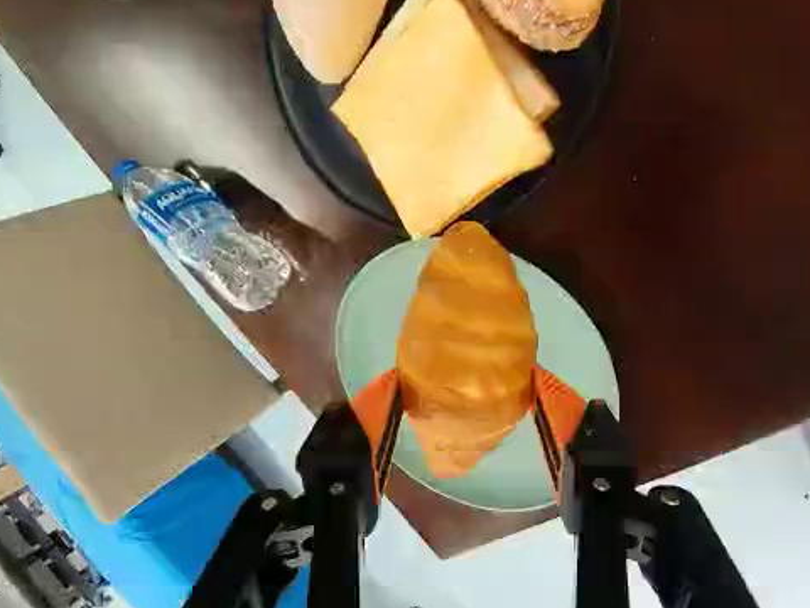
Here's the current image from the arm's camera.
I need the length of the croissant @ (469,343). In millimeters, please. 102
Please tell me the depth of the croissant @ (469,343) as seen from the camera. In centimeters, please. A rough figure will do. 16
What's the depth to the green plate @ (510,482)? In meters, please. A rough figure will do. 0.37
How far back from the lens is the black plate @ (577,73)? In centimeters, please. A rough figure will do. 24
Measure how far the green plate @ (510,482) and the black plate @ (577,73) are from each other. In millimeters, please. 331
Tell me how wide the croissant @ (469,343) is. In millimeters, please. 60
